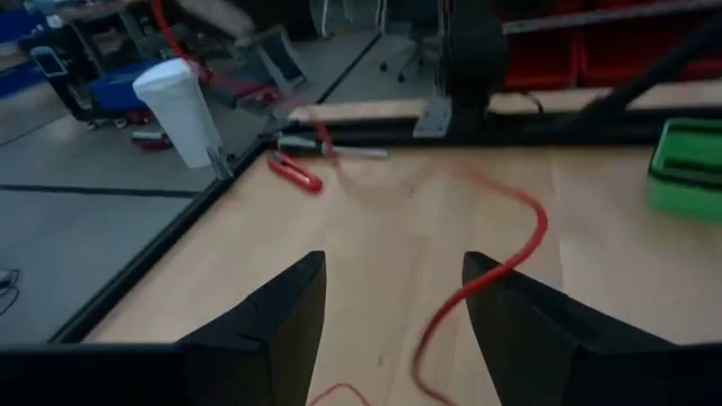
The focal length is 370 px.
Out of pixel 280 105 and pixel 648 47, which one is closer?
pixel 648 47

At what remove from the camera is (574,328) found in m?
0.062

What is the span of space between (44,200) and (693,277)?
341.6 cm

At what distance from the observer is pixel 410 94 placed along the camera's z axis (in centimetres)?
274.0

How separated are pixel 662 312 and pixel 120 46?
406.1 centimetres

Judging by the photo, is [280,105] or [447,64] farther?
[280,105]

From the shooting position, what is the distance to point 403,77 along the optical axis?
3.030 m

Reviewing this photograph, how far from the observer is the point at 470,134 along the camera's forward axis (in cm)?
53.2

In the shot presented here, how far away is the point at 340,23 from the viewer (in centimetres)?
479.6

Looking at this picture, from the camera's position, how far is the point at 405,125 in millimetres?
609

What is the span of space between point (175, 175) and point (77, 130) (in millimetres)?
2160

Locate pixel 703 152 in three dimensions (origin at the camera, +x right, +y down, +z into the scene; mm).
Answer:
(372, -59, 396)

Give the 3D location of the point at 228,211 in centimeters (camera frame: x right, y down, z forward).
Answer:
(-19.9, 0.8, 53.8)

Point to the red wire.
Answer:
(487, 277)

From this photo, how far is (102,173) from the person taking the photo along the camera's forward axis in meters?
2.752

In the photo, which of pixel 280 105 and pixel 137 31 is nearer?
pixel 280 105

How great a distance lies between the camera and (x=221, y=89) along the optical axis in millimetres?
2050

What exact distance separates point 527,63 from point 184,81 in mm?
1917
